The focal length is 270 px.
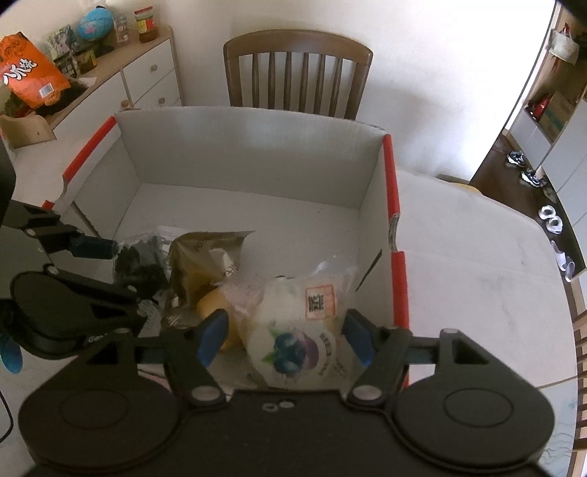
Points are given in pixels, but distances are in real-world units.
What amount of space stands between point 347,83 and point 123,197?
2.592ft

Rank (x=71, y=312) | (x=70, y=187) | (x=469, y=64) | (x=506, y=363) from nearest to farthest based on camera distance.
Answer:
(x=71, y=312) → (x=70, y=187) → (x=506, y=363) → (x=469, y=64)

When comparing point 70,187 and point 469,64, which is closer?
point 70,187

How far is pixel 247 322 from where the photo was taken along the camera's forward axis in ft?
0.426

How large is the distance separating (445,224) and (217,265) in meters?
0.266

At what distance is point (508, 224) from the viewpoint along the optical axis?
306 millimetres

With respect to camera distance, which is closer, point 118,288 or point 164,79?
point 118,288

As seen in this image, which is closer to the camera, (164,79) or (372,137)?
(372,137)

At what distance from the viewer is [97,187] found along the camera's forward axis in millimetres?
220

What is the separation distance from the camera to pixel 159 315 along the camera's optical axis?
0.221m

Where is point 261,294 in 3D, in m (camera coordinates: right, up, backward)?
(-0.013, -0.021, -0.131)

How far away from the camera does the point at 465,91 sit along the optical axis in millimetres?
689

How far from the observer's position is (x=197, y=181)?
292mm

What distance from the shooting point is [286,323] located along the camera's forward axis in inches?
4.94

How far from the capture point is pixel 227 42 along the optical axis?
0.605 metres

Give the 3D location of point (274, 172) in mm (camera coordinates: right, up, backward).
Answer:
(-13, 79, -267)

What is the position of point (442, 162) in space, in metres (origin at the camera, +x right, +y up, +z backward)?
(0.658, 0.380, -0.989)

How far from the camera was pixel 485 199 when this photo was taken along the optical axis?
12.84 inches

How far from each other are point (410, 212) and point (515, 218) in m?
0.210

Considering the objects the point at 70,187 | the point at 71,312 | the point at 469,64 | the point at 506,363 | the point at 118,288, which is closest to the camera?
the point at 71,312

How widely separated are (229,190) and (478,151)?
1.098 m

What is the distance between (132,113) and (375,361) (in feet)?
0.940

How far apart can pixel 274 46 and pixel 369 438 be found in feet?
2.929
